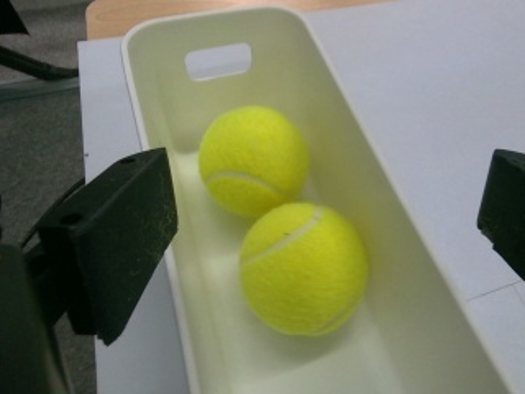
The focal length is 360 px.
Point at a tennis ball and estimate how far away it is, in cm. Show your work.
Pixel: (304, 258)
Endpoints: (304, 202), (304, 334)
Span in pixels = 334 − 202 = 132 px
Physical span ≈ 6.3 cm
Distance from the camera = focal length × physical span ÷ span in pixels = 360 × 6.3 ÷ 132 = 17.2 cm
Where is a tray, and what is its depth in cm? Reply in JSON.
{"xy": [212, 61], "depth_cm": 30.1}
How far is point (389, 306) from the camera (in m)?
0.174
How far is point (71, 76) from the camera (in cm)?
114.7
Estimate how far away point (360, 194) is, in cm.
17.5
